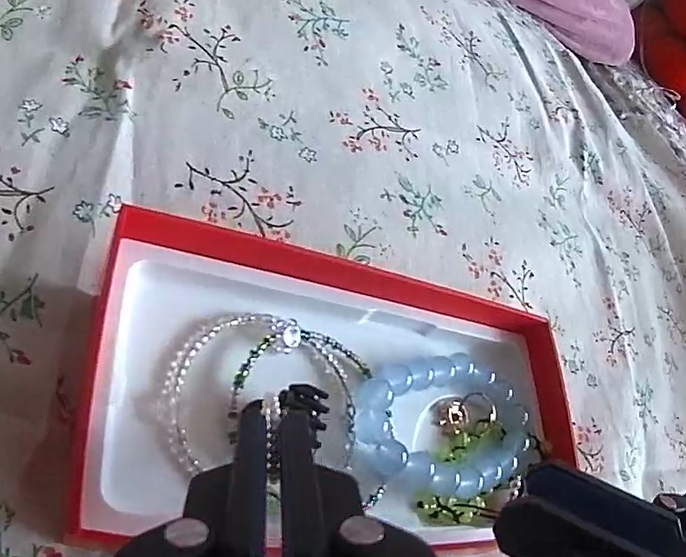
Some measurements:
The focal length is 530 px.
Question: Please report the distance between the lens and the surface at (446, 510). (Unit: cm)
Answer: It's about 16.8 cm away.

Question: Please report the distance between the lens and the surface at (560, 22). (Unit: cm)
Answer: It's about 58.9 cm away.

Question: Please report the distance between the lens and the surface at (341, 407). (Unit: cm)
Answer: It's about 16.9 cm away.

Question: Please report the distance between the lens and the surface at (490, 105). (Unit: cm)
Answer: It's about 36.1 cm away.

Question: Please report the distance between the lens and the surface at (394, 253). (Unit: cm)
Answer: It's about 26.0 cm away.

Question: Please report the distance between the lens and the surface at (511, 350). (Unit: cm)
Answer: It's about 21.7 cm away.

